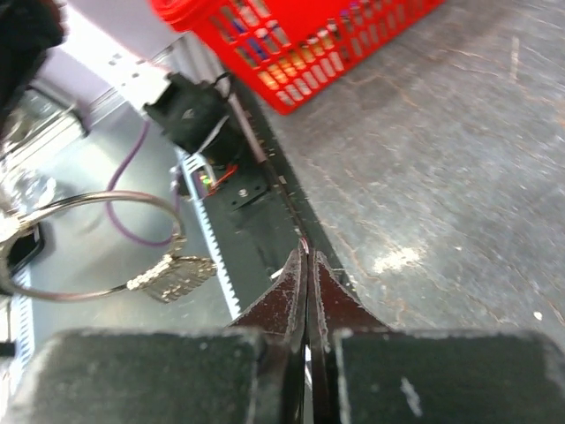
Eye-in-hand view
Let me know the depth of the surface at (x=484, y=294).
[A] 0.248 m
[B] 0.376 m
B
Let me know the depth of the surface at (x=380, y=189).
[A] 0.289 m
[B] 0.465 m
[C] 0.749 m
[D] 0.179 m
B
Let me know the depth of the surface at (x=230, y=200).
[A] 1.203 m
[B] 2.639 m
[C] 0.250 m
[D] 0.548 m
D
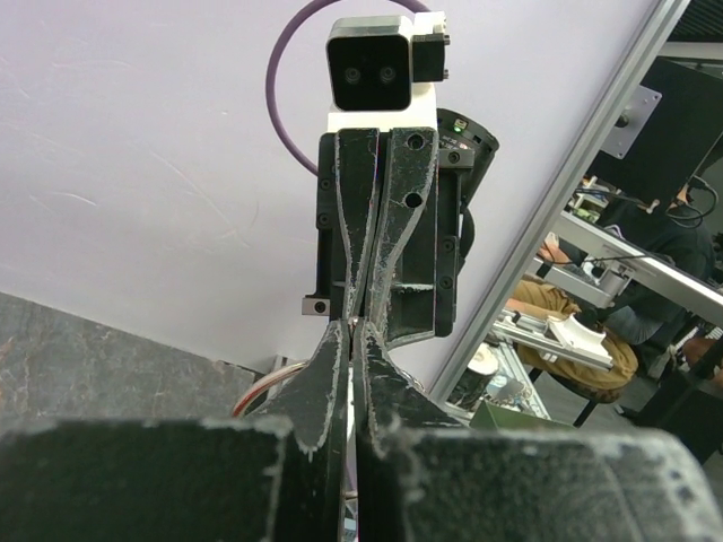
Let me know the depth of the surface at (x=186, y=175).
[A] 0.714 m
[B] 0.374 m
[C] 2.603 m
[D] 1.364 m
A
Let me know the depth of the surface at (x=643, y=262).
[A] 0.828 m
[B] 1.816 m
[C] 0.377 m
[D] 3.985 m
A
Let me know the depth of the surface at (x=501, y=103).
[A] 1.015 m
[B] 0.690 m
B
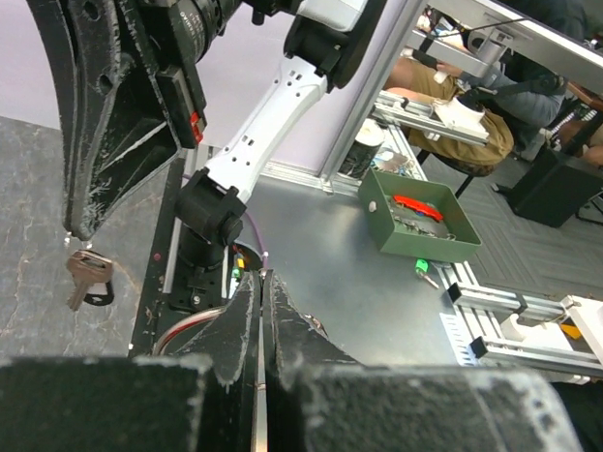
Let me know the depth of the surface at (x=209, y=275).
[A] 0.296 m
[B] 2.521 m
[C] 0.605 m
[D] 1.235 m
C
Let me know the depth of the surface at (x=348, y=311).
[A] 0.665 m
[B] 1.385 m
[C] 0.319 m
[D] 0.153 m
A
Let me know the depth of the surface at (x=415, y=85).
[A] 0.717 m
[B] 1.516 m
B
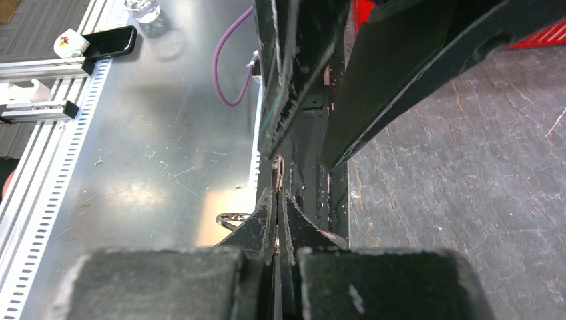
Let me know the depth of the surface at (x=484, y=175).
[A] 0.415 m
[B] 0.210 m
A
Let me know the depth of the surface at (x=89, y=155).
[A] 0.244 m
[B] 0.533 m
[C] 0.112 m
B
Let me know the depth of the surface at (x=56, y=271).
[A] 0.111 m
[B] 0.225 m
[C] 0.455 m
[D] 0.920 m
C
